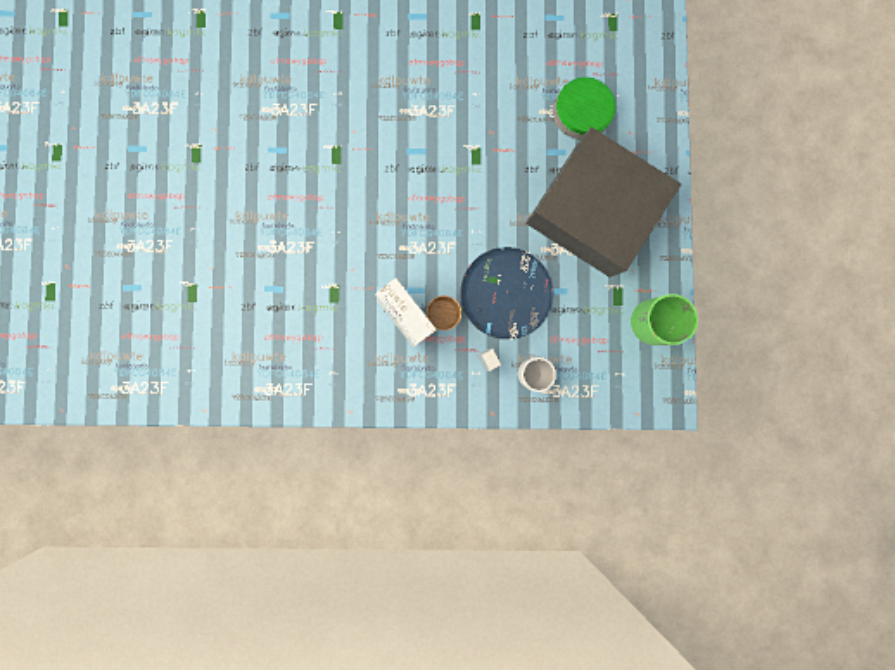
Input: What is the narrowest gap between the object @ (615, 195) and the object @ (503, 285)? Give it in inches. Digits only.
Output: 1.4
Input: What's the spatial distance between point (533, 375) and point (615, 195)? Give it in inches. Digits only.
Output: 10.8
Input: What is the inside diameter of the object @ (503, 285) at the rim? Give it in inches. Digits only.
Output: 5.1
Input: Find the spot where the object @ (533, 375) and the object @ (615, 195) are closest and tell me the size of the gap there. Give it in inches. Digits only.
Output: 6.2
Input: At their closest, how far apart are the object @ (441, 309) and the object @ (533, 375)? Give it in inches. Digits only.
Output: 4.1
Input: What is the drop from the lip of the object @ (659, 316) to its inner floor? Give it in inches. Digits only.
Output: 2.8
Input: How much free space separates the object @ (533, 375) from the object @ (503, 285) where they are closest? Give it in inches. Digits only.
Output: 1.3
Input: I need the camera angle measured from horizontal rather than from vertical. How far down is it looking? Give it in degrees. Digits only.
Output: 86
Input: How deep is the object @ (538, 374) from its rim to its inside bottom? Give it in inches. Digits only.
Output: 2.6
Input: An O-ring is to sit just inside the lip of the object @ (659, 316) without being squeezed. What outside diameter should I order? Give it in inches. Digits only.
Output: 2.4
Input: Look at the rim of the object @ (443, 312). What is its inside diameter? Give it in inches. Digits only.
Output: 1.8
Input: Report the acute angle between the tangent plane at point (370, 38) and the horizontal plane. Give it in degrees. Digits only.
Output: 0
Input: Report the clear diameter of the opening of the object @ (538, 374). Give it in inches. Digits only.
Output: 1.6
